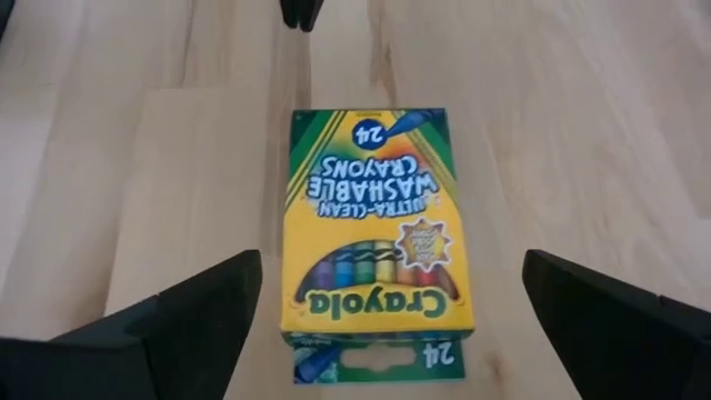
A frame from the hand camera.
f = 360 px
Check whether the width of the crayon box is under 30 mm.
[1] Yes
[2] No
[2]

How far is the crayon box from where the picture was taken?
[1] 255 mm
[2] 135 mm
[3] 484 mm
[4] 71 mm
[2]

